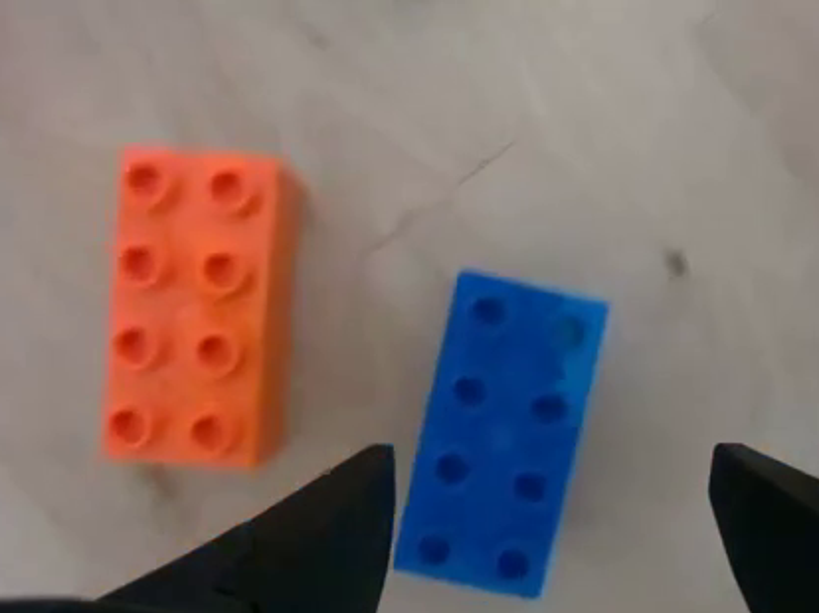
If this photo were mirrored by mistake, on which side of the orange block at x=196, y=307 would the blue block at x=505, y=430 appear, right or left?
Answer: left
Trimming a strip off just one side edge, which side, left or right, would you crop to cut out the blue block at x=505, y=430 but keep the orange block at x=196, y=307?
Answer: right
